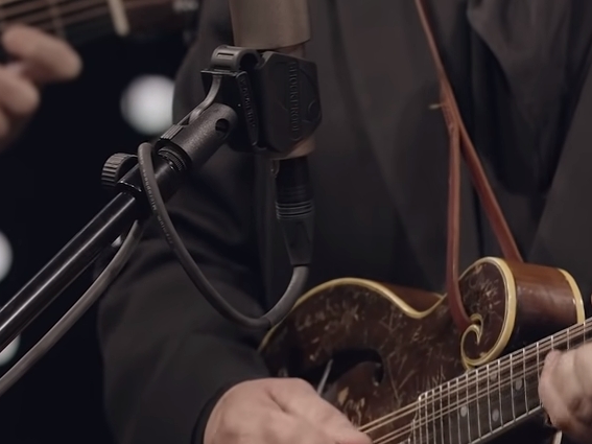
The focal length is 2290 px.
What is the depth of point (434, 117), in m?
1.588
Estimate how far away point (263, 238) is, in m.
1.652
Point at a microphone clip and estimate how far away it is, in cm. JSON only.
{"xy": [264, 98], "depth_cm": 132.2}
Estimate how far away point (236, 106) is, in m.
1.318
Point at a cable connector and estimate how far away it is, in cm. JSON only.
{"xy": [296, 209], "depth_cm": 139.0}
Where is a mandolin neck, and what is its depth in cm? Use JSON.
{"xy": [498, 395], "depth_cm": 143.0}
